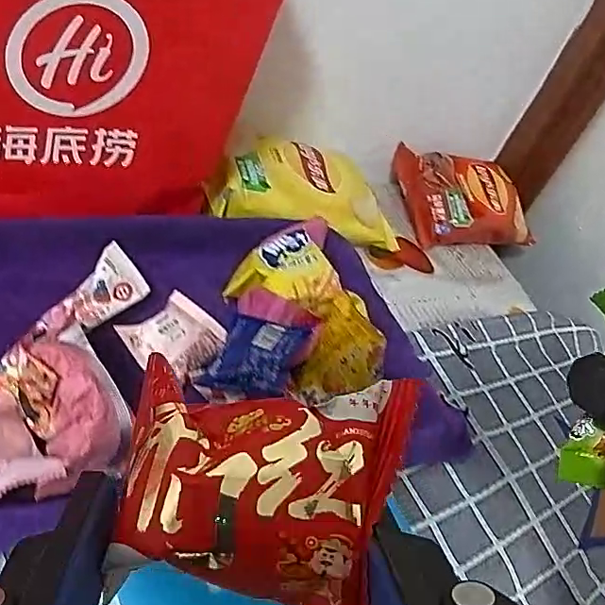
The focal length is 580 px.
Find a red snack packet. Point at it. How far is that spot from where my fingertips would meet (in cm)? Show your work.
Where the fingertips would meet: pixel (224, 490), depth ≈ 13.1 cm
Red snack packet: pixel (264, 498), depth ≈ 9.7 cm
Ahead = object depth − fingertip depth = 9.7 − 13.1 = -3.4 cm
Right of the fingertips ≈ 0.7 cm
Down from the fingertips ≈ -0.8 cm
Straight-line distance = √(ahead² + right² + down²) = √((-3.4)² + 0.7² + (-0.8)²) = 3.6 cm
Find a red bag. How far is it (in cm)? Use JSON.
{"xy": [81, 8], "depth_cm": 27.5}
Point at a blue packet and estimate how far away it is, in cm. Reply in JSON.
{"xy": [260, 349], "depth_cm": 34.5}
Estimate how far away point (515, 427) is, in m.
0.430
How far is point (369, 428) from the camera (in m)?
0.106
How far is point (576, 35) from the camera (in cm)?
53.1
